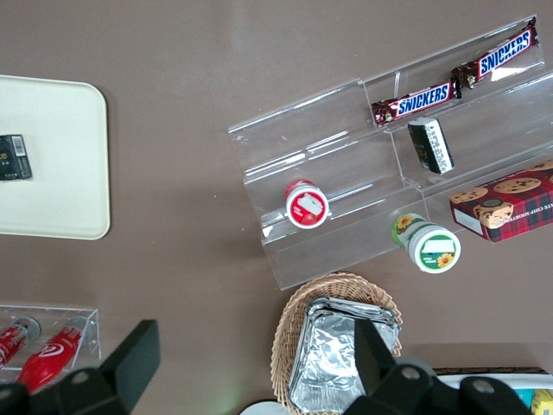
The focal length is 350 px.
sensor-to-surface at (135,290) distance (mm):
632
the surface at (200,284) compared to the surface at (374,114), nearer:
surface at (374,114)
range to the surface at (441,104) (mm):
509
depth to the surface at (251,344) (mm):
662
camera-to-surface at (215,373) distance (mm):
673
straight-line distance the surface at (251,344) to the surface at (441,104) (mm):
533
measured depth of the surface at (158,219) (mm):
599
